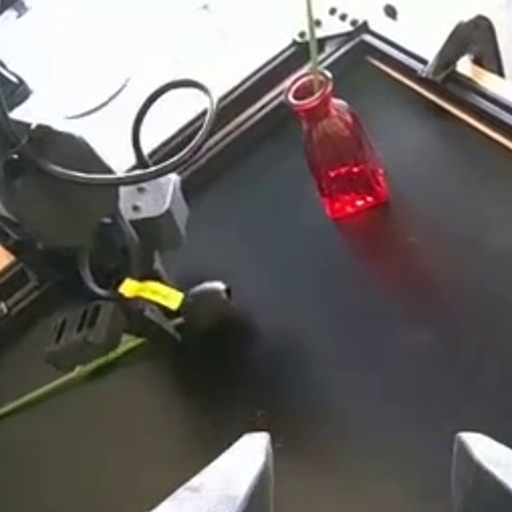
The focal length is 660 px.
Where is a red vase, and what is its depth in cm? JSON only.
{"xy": [345, 164], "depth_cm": 51.5}
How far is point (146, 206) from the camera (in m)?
0.449
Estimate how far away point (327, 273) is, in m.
0.526
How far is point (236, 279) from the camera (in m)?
0.562
